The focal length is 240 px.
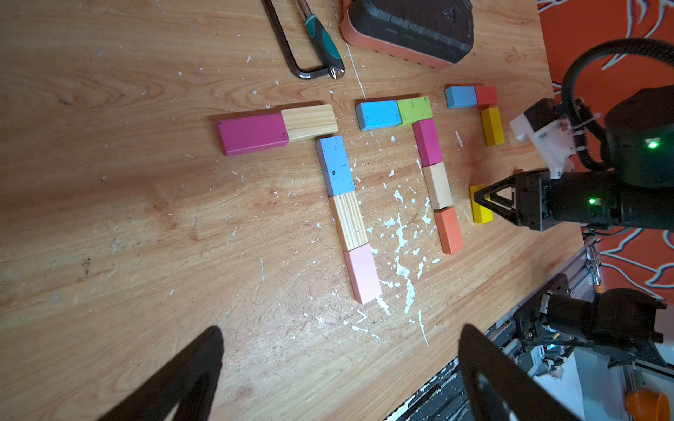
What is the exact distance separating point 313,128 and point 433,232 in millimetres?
218

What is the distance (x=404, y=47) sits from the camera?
0.30 m

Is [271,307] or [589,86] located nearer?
[271,307]

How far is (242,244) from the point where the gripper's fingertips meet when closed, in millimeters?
162

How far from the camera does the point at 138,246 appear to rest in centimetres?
19.1

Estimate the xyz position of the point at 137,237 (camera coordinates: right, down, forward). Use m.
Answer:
(-0.165, 0.026, 0.191)

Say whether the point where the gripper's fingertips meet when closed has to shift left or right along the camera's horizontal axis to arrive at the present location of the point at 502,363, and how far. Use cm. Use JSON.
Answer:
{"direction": "right", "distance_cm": 5.0}

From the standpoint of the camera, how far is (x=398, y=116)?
307 mm

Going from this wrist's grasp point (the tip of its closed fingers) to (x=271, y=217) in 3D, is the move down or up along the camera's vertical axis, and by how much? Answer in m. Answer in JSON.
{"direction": "up", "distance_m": 0.037}

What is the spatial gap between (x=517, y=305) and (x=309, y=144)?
457 mm

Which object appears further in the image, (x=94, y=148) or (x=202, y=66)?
(x=202, y=66)

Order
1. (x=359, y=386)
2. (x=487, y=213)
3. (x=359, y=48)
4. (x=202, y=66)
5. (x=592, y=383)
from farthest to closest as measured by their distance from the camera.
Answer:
(x=592, y=383) → (x=487, y=213) → (x=359, y=48) → (x=359, y=386) → (x=202, y=66)

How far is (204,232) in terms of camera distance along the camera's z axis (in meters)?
0.21

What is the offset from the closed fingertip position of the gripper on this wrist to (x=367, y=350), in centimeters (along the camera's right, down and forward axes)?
(3.3, 11.3, 18.6)

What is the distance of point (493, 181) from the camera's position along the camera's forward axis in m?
0.41

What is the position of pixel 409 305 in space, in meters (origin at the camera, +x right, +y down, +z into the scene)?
(0.092, 0.127, 0.314)

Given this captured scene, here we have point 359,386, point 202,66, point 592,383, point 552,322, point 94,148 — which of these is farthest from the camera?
point 592,383

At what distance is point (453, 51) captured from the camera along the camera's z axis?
32.0 centimetres

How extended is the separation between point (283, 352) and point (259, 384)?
0.03m

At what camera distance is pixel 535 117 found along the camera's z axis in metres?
0.30

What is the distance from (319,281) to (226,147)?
0.516 feet

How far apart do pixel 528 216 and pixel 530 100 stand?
1.056 feet

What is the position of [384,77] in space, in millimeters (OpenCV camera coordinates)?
(60, -160, 320)

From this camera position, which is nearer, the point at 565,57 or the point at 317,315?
the point at 317,315

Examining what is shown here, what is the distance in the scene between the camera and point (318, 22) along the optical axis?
25.5 centimetres

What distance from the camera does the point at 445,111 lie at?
37.1 centimetres

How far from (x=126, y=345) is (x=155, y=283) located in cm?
4.6
